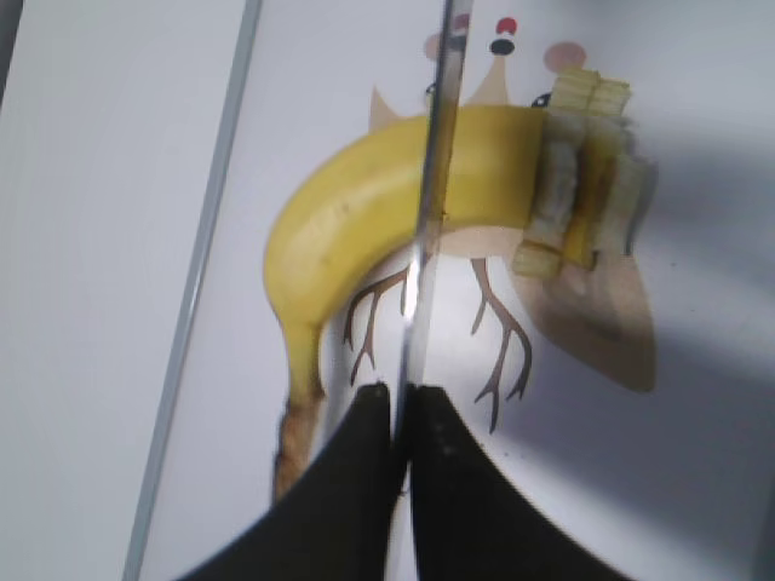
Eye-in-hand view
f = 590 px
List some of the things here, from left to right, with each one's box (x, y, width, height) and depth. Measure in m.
1. white cutting board: [0, 0, 243, 581], 0.279 m
2. white cutting board: [143, 0, 632, 581], 0.180 m
3. yellow banana: [264, 105, 282, 394], 0.193 m
4. banana slice: [511, 241, 51, 37], 0.197 m
5. banana slice: [524, 142, 54, 107], 0.175 m
6. banana slice: [541, 110, 46, 41], 0.175 m
7. banana slice: [549, 68, 52, 43], 0.184 m
8. banana slice: [563, 117, 64, 153], 0.175 m
9. banana slice: [587, 79, 45, 37], 0.187 m
10. banana slice: [595, 154, 52, 100], 0.179 m

